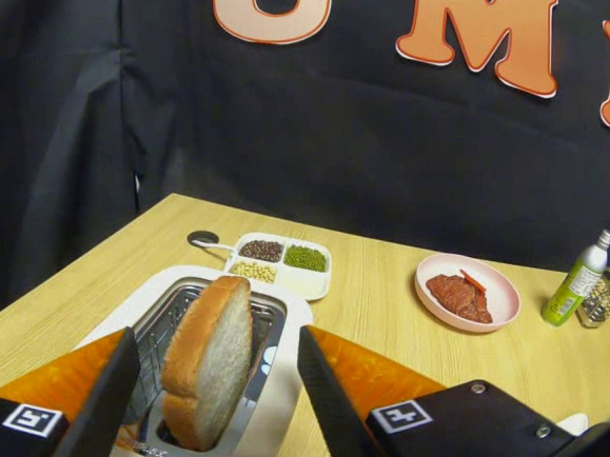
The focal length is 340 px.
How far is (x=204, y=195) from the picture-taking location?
2.908 ft

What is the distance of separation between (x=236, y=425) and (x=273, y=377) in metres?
0.04

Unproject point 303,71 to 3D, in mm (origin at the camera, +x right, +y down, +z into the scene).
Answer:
(14, -378, 666)

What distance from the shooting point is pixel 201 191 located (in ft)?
2.90

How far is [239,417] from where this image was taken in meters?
0.14

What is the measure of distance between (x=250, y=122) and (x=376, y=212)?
0.37 meters

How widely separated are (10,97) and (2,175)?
0.20m

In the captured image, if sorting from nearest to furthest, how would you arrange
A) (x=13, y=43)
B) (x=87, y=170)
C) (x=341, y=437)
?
(x=341, y=437) → (x=13, y=43) → (x=87, y=170)

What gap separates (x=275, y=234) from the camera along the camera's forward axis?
2.074 feet

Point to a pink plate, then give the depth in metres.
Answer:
[470, 294], 0.489 metres

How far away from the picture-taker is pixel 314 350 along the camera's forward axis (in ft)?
0.45

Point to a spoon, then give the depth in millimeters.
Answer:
(202,240), 566 millimeters

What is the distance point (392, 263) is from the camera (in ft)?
2.01

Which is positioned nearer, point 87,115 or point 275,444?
point 275,444

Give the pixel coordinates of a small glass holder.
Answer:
(605, 300)

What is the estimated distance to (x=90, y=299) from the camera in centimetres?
37.9

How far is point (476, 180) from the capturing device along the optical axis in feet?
2.24

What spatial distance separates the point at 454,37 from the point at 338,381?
0.72 m

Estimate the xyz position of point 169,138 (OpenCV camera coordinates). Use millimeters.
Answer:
(-355, -274, 835)

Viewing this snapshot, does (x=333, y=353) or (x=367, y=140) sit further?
(x=367, y=140)
